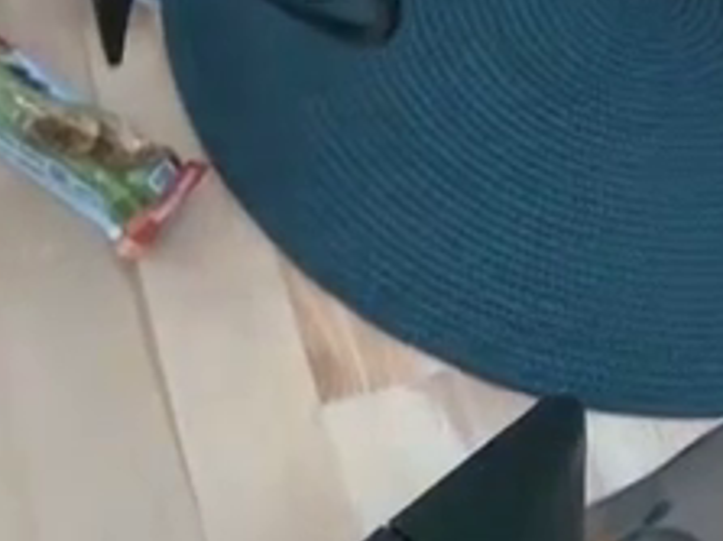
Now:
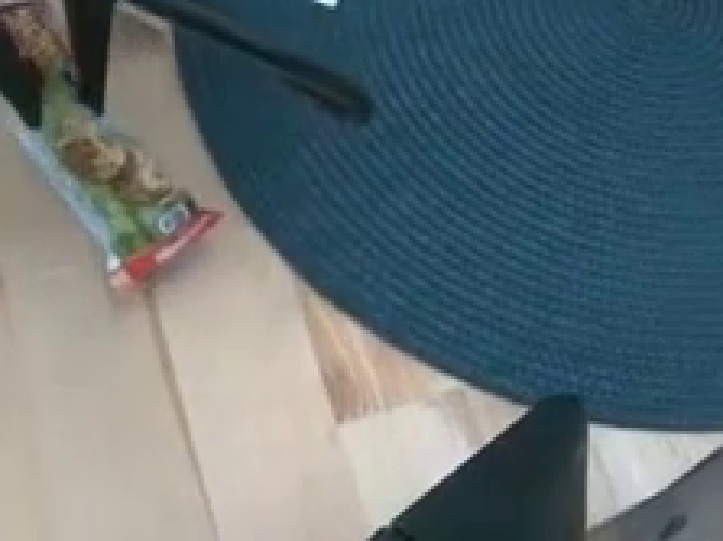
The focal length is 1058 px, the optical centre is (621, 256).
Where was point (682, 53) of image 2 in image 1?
[674, 40]
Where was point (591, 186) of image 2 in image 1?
[581, 171]
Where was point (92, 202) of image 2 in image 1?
[75, 177]
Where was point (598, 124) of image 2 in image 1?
[589, 109]
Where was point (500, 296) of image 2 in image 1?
[488, 280]
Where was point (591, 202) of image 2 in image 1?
[581, 187]
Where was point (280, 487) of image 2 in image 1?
[263, 467]
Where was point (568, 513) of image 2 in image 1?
on the gripper
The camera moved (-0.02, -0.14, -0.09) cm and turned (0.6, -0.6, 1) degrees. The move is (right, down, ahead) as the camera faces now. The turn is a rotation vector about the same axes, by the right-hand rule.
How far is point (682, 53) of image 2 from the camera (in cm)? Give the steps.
In image 1: (674, 40)
Lens distortion: small
Corrected for the turn = (674, 40) rotated by (-0.6, 0.6, -1) degrees = (681, 50)
Shift in y = 50 - 53 = -3 px, too small to triangulate
Estimated depth ~ 45.3 cm
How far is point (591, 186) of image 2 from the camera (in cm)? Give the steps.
In image 1: (581, 171)
Lens distortion: small
Corrected for the turn = (581, 171) rotated by (-0.6, 0.6, -1) degrees = (591, 183)
Shift in y = 183 - 186 = -3 px, too small to triangulate
Estimated depth ~ 41.1 cm
